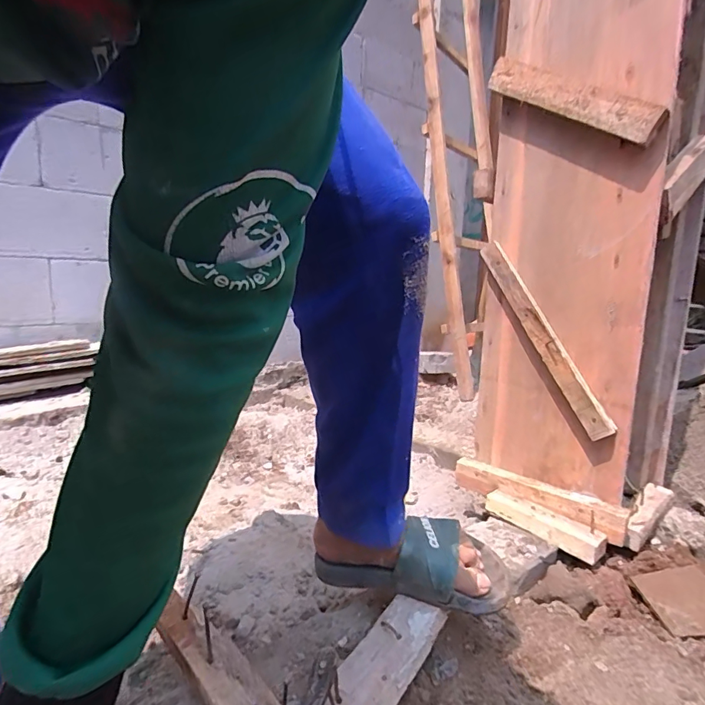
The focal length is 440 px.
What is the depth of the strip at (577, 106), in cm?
77.7
